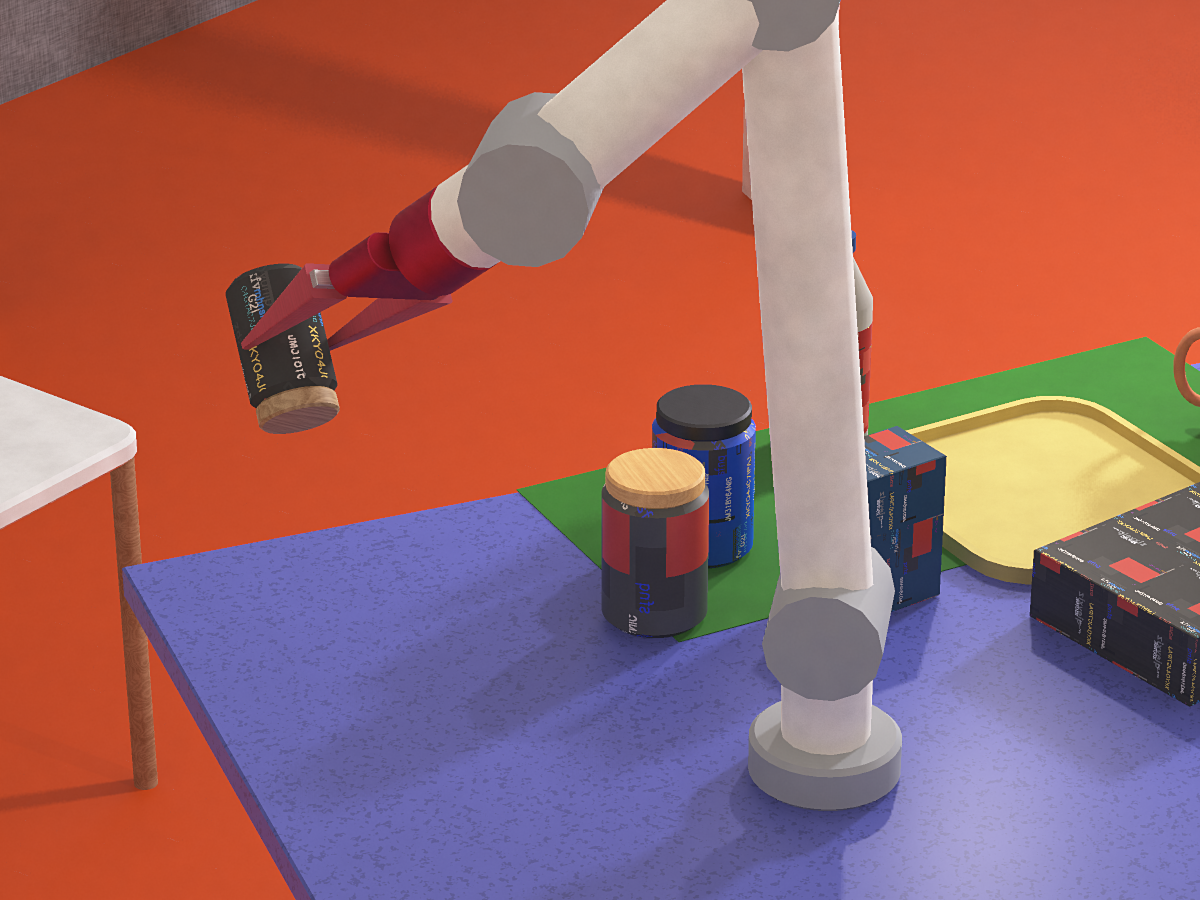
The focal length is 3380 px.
Q1. How far does the spot at 311,512 lie from the point of view of this shot?
A1. 14.9 ft

Q2. Find the depth of the spot at 749,205.
A2. 18.0 ft

Q3. camera to the spot at 34,285 distance pls
A3. 17.1 ft

Q4. Give me the depth of the tray seen at 1043,477.
A4. 9.3 ft

Q5. Between the spot at 52,853 and the spot at 755,205, which is further from where the shot was taken?
A5. the spot at 52,853

Q6. Determine whether the jar seen at 284,359 is positioned at a distance of less than 3 ft from the camera. (Y/N)
A6. N

